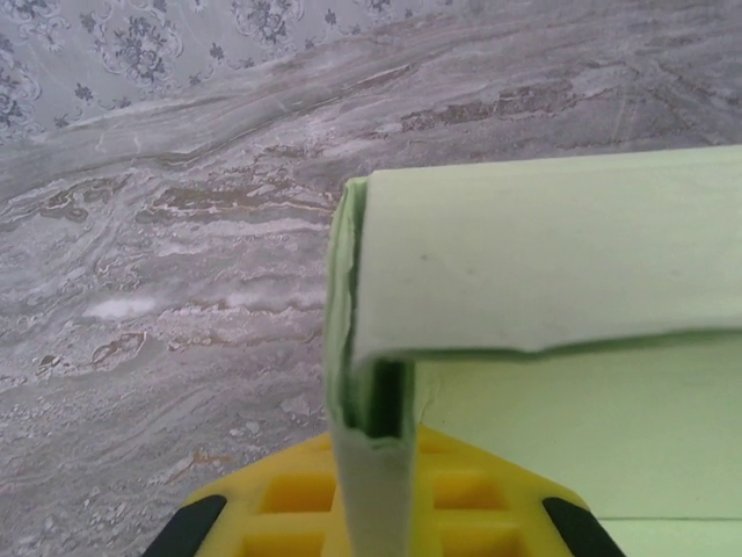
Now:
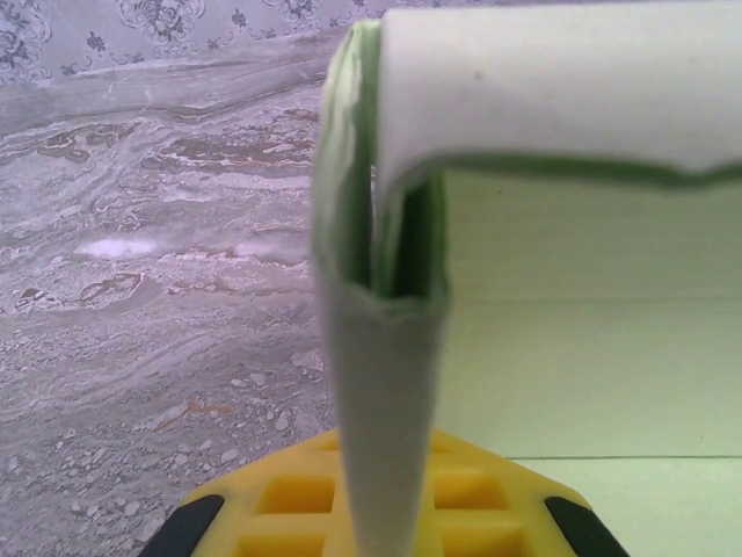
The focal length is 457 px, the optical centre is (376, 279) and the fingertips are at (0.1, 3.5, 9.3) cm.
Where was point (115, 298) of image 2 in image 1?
[123, 359]
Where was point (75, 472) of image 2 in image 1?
[102, 527]
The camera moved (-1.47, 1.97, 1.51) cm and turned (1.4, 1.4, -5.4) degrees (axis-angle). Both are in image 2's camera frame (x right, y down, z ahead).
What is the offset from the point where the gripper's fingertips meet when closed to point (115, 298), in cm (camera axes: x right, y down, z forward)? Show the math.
In image 1: (123, 359)
Lens distortion: small
Corrected for the turn = (123, 359) rotated by (-1.4, -1.4, 5.4) degrees = (100, 347)
Parallax in y = 347 - 298 = 49 px
Pixels from centre = 347 - 279 = 68 px
Depth = (focal length × move down - pixels from centre × move ahead) / parallax = (457 × 1.97 - 68 × 1.51) / 49 = (900.29 - 102.68) / 49 = 797.61 / 49 = 16.3 cm
Right of the camera = (x - centre x) × depth / focal length = (115 - 376) × 16.3 / 457 = -9.3 cm
Down from the camera = (y - centre y) × depth / focal length = (298 - 279) × 16.3 / 457 = 0.7 cm
Offset = (right, down, depth) - fingertips = (-9.3, 0.7, 16.3) - (0.1, 3.5, 9.3) = (-9.4, -2.8, 7.0) cm
Between the fingers? no
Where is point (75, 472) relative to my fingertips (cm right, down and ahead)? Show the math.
In image 1: (102, 527)
Lens distortion: small
Corrected for the turn = (102, 527) rotated by (-1.4, -1.4, 5.4) degrees = (59, 517)
Parallax in y = 517 - 472 = 45 px
Pixels from centre = 517 - 279 = 238 px
Depth = (focal length × move down - pixels from centre × move ahead) / parallax = (457 × 1.97 - 238 × 1.51) / 45 = (900.29 - 359.38) / 45 = 540.91 / 45 = 12.0 cm
Right of the camera ≈ -8.0 cm
Down from the camera ≈ 5.2 cm
Offset = (right, down, depth) - fingertips = (-8.0, 5.2, 12.0) - (0.1, 3.5, 9.3) = (-8.1, 1.7, 2.7) cm
Between the fingers? no
